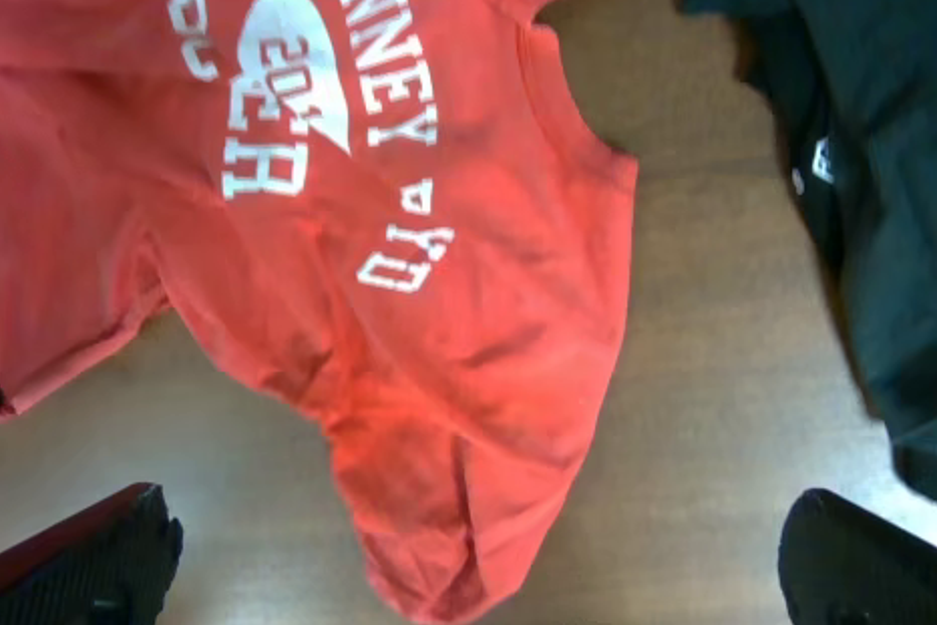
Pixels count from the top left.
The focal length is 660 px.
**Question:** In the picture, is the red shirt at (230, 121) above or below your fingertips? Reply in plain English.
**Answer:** The red shirt at (230, 121) appears above the fingertips in the picture.

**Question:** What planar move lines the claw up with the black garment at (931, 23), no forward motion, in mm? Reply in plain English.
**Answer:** Just 204 millimeters to the right and 56 millimeters up.

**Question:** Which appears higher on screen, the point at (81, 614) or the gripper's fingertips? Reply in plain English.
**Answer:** The gripper's fingertips are higher in the shot.

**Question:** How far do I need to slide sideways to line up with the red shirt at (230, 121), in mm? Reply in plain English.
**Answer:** Looks like 150 millimeters to the left.

